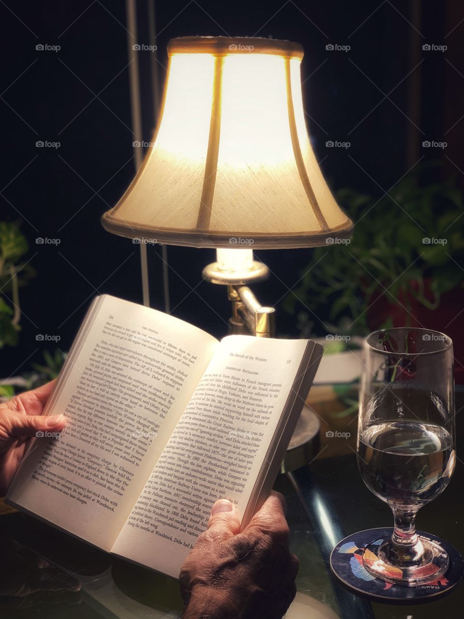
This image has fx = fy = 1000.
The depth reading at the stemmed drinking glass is 76.7 centimetres.
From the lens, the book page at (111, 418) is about 85.8 centimetres away.
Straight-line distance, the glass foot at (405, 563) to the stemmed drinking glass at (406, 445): 10.1 centimetres.
